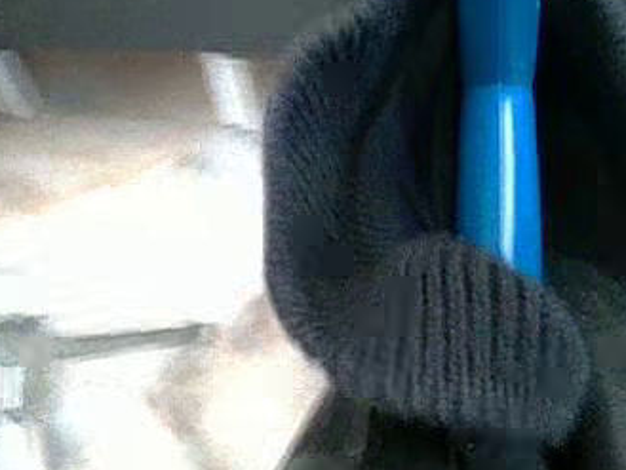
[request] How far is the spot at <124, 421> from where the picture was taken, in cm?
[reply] 89.8
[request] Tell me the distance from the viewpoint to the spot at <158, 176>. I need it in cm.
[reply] 113.3
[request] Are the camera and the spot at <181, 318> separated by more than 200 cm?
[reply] no
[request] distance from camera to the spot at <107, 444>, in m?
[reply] 0.883
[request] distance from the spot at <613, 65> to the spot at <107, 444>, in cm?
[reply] 88.0
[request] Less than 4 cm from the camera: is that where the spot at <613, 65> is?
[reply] no
